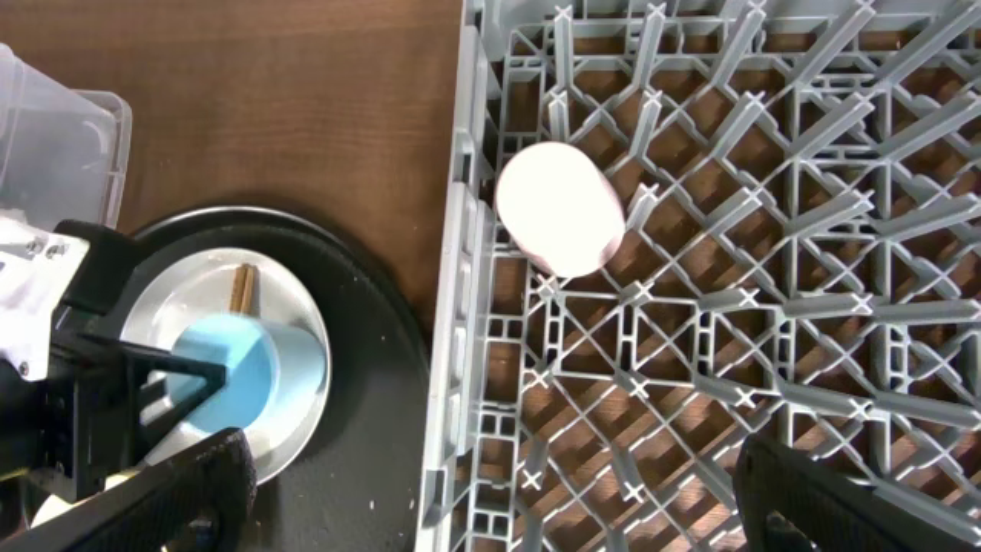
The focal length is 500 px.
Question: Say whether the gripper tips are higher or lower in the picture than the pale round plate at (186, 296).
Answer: In the picture, the gripper tips appear lower than the pale round plate at (186, 296).

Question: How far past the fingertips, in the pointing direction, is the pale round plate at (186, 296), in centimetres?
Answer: The pale round plate at (186, 296) is 29.2 cm ahead.

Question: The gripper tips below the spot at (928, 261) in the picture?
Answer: Yes.

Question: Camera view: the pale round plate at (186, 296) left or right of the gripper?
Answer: The pale round plate at (186, 296)? left.

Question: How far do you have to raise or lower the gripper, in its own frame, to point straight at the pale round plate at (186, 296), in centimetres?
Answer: The up/down move of the end effector in its own frame that lines it up with the pale round plate at (186, 296) is 11.6 cm down.

